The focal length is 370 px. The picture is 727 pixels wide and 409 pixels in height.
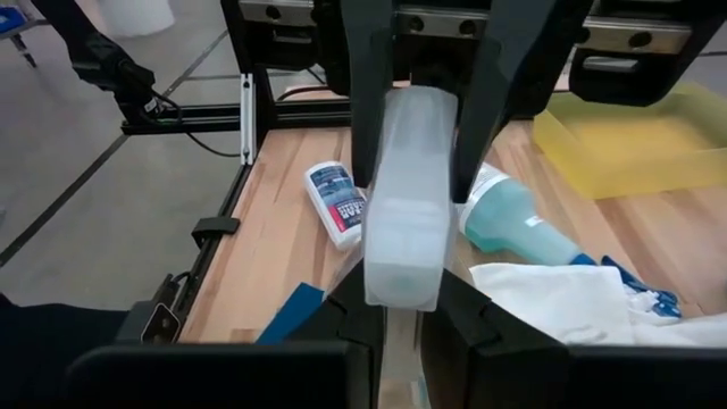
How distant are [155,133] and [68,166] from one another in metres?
1.935

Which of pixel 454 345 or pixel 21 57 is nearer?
pixel 454 345

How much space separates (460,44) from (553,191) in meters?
0.428

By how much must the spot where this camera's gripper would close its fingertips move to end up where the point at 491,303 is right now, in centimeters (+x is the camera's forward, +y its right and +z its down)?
(-3.6, 1.5, 0.1)

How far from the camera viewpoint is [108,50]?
59.4 centimetres

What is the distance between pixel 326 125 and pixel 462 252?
1.202 ft

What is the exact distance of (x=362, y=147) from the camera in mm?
100

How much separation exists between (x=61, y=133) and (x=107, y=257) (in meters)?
1.420

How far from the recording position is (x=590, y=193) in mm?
495

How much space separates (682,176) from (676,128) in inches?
6.20

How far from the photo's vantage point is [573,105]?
1.987 ft

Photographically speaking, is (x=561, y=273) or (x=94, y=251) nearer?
(x=561, y=273)

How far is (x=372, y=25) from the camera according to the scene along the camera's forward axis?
11.7 centimetres

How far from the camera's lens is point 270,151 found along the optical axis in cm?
63.5

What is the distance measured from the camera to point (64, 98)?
2.841 metres

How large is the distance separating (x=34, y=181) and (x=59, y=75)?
174.4 centimetres

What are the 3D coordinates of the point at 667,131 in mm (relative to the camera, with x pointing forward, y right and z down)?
(594, 493, -123)

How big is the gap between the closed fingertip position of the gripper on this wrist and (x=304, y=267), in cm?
34.5

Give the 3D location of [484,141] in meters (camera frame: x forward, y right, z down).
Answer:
(0.097, 0.032, -0.017)

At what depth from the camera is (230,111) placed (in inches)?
28.14

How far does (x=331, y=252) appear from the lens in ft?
1.498

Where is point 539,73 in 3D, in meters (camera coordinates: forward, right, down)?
(0.135, 0.065, -0.049)

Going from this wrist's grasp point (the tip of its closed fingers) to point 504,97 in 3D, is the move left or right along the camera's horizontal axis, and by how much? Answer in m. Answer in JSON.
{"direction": "right", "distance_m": 0.029}

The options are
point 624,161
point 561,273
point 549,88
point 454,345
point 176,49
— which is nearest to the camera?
point 454,345

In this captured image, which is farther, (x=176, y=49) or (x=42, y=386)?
(x=176, y=49)

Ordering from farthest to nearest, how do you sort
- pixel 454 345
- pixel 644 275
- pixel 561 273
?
pixel 644 275, pixel 561 273, pixel 454 345

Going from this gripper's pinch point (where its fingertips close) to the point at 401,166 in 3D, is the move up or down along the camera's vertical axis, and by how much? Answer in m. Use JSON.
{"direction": "up", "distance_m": 0.027}
